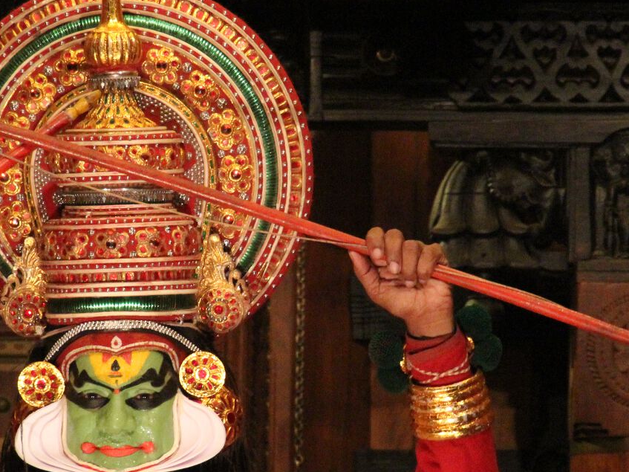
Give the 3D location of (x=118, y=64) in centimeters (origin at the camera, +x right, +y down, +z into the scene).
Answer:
(-34, -30, 754)

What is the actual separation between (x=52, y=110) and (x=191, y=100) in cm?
26

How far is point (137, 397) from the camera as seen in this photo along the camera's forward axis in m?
7.64

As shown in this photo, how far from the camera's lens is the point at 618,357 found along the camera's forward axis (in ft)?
29.3

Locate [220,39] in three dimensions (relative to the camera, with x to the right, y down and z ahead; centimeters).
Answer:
(-17, -35, 778)

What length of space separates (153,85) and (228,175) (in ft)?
0.71

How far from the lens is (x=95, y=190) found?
25.2 feet

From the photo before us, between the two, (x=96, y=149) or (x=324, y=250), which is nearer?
(x=96, y=149)

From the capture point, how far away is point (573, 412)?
8.95 metres

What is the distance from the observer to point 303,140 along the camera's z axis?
25.7ft

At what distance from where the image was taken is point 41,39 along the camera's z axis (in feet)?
25.6

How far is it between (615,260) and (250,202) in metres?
1.62

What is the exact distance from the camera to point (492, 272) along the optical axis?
921 cm

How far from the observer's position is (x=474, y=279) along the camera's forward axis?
7431 millimetres

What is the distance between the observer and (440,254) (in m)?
7.58

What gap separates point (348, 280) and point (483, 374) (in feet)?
7.69

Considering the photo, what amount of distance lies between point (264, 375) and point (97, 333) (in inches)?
90.4

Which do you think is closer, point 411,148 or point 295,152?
point 295,152

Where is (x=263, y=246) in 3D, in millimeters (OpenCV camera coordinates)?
(-94, 19, 7882)

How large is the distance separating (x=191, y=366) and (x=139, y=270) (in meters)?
0.19

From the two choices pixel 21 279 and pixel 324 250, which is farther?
pixel 324 250
